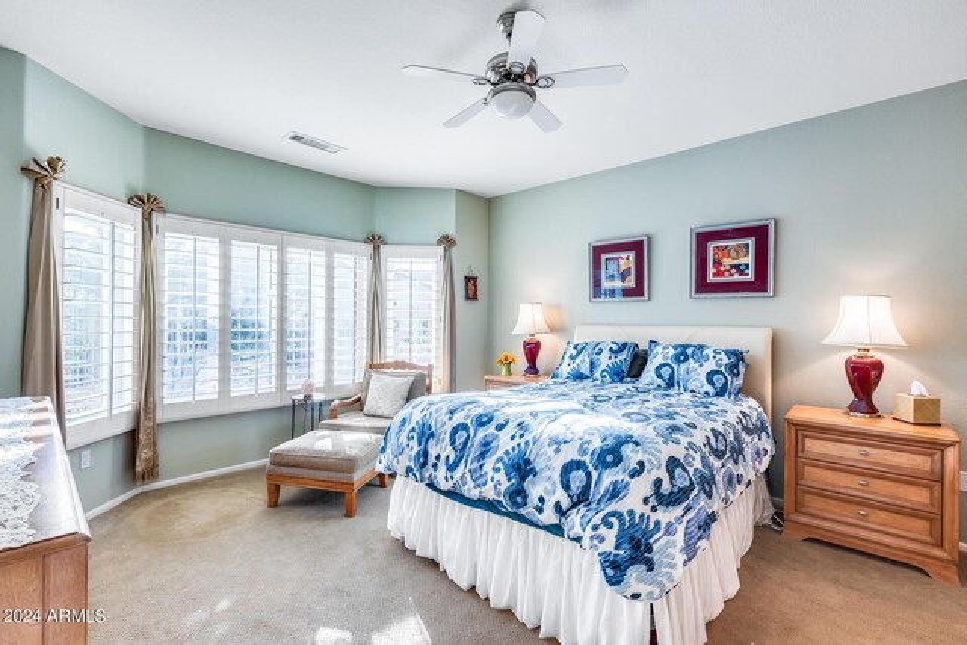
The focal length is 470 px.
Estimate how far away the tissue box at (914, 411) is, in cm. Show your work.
Edge pixels: (893, 407), (940, 412)
True size ~ 27.3 cm
Apparent size = sqrt((940 - 893)**2 + (412 - 407)**2) = 47 px
Depth = focal length * true size / apparent size = 470 * 27.3 / 47 = 273.0 cm
